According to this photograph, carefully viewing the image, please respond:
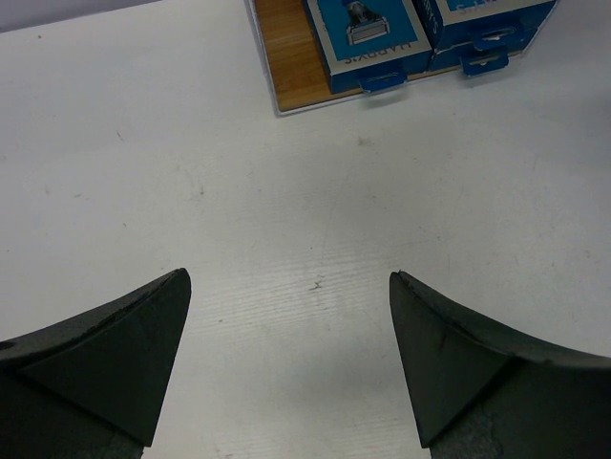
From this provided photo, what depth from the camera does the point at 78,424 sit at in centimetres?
7.6

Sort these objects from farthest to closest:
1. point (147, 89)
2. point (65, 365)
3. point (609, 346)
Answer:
point (147, 89) → point (609, 346) → point (65, 365)

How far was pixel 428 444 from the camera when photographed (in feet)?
0.34

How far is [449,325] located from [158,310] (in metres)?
0.08

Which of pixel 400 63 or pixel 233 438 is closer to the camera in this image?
pixel 233 438

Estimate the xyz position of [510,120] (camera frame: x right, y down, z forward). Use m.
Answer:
(0.232, -0.126, 0.418)

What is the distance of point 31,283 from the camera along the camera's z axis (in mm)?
421

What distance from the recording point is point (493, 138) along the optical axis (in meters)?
0.41

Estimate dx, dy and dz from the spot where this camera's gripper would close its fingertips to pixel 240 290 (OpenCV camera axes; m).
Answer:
(-0.062, 0.043, 0.250)

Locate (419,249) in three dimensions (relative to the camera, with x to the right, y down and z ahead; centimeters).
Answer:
(12.2, 1.6, 39.4)

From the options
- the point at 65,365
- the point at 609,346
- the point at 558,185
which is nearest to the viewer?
the point at 65,365

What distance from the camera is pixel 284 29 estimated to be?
0.45 meters

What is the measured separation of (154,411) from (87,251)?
0.37 m

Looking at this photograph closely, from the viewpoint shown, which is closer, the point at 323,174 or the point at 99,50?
the point at 323,174

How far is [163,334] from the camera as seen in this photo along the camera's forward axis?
12.1 centimetres

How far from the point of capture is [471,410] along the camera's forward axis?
78mm

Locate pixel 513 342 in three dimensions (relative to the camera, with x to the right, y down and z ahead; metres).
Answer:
(0.044, 0.023, 0.079)

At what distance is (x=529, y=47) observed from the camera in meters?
0.44

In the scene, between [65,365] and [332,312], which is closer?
[65,365]

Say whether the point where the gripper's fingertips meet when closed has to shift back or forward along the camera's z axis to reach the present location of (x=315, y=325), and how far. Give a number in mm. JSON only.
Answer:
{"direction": "forward", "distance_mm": 235}

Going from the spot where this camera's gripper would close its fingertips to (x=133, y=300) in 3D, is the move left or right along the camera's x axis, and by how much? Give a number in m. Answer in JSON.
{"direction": "left", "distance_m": 0.044}

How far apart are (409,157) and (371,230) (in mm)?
95

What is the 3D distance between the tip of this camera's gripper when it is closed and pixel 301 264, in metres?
0.25

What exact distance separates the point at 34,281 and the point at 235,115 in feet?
0.98

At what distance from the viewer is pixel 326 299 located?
1.279 ft

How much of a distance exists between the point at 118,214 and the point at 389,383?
0.35 m

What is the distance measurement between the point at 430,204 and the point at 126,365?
1.192 feet
